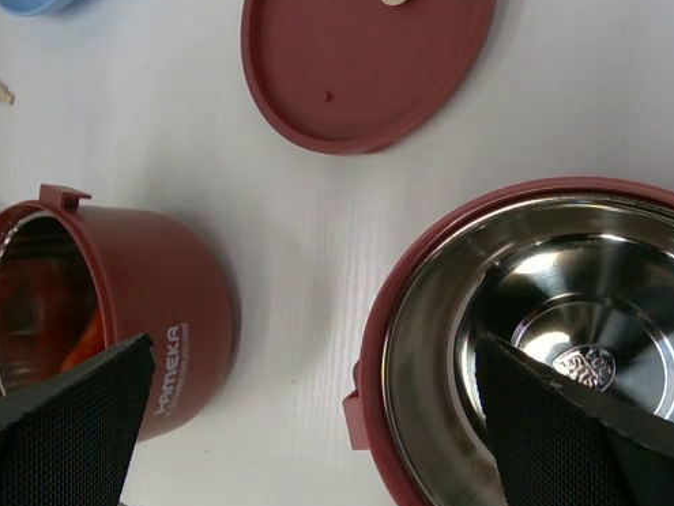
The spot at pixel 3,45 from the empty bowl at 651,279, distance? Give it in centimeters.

Looks like 53.0 centimeters.

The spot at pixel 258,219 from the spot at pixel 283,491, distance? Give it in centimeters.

Looks like 16.1 centimeters.

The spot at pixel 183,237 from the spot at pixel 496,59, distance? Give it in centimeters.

Looks like 19.1 centimeters.

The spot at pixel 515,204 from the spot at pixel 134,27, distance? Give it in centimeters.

Looks like 31.3 centimeters.

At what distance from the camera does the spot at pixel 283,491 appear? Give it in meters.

I'd estimate 0.307 meters.

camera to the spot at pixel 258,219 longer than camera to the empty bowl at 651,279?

Yep.

